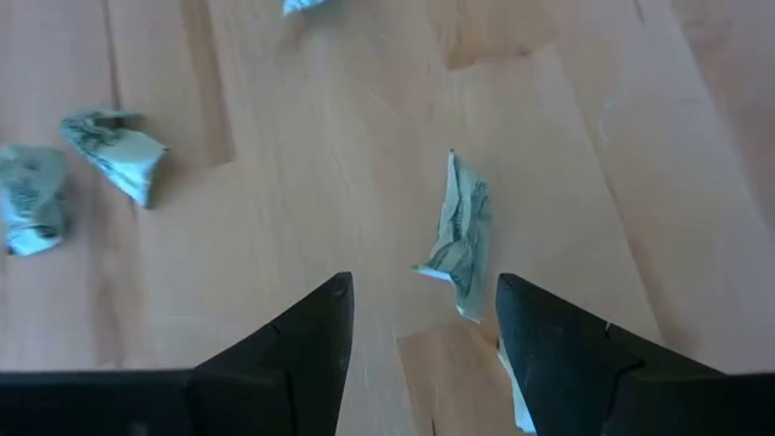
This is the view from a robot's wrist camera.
[request] After a left-right mirror of this image, would the pale green sachet @ [30, 164] sit in the right or left half?
[reply] right
[request] If you kept only the pixel columns with index below width / 2, would the pale green sachet @ [30, 164] still be visible?
[reply] yes
